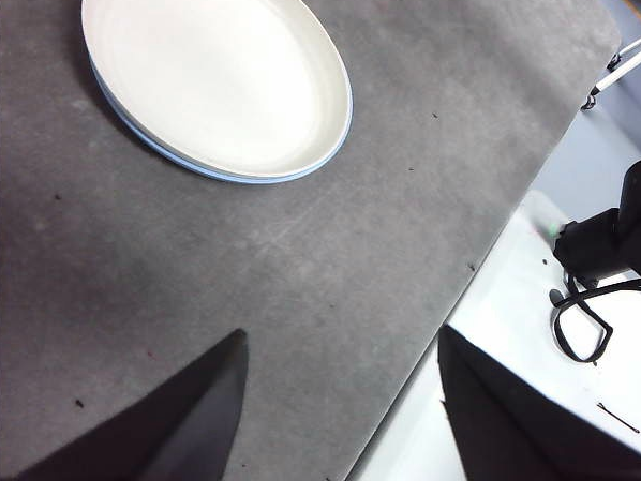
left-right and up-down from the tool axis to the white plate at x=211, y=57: 0.107 metres to the left, 0.060 metres up
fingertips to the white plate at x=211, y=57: 0.329 metres
